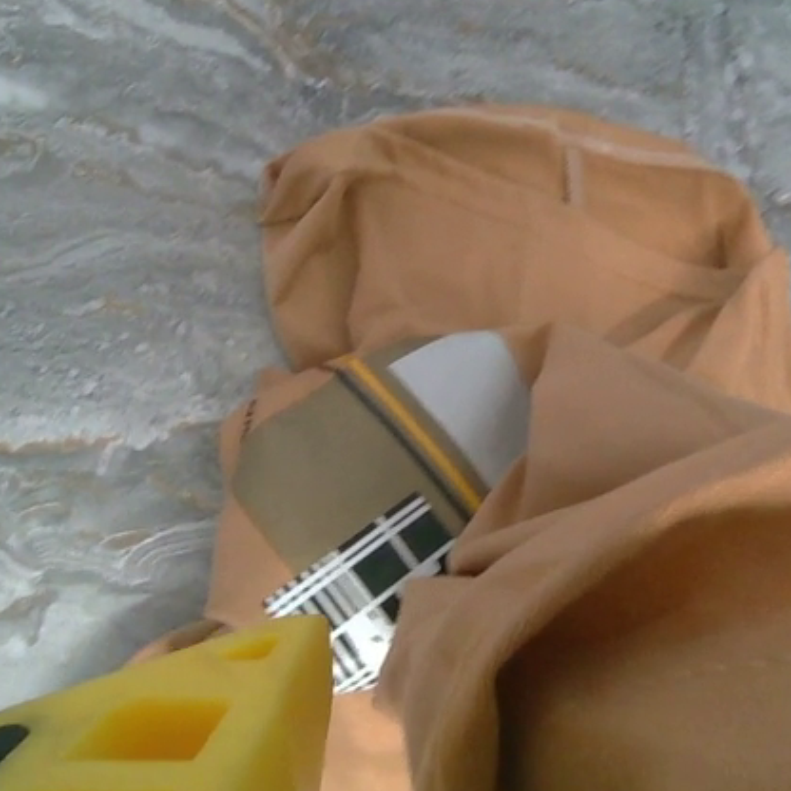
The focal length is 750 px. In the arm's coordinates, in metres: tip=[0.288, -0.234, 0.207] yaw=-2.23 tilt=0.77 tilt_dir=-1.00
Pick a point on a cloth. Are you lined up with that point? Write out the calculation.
Cloth: pixel (527, 331)
Spot straight below the gripper: (291, 606)
Gap right in the image: about 0.075 m
Gap up in the image: about 0.096 m
Image right, in the arm's axes = (cos(yaw), sin(yaw)) = (cos(-2.23), sin(-2.23)) = (-0.612, -0.790)
Image up, in the arm's axes = (-sin(yaw), cos(yaw)) = (0.790, -0.612)
Move = gap right * image right + gap up * image up = 0.075 * (-0.612, -0.790) + 0.096 * (0.790, -0.612) = (0.030, -0.118) m
Target = tip + move = (0.288, -0.234) + (0.030, -0.118) = (0.318, -0.352) m
Distance to move = sqrt(0.030^2 + (-0.118)^2) = 0.122 m
Lined up (within 0.02 m)? 0.122 >= 0.02, so no
